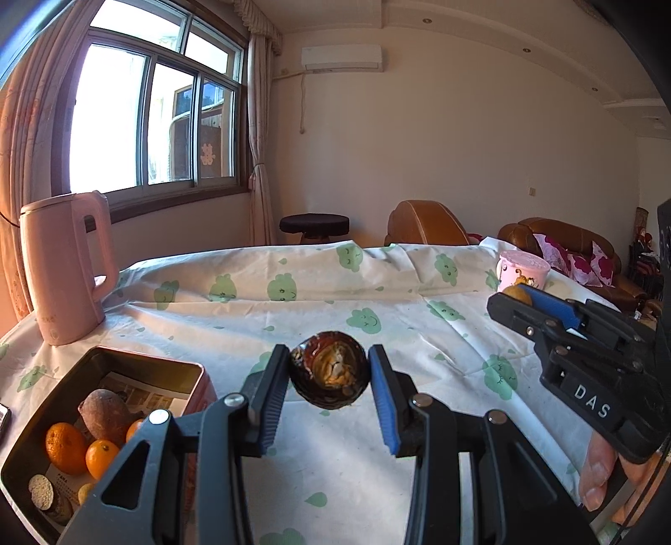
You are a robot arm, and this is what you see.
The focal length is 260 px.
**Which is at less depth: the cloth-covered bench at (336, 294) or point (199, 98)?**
The cloth-covered bench at (336, 294)

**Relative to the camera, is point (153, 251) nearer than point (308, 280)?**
No

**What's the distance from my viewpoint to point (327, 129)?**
215.5 cm

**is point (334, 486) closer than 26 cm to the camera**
Yes

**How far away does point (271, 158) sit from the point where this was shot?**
229.5 cm

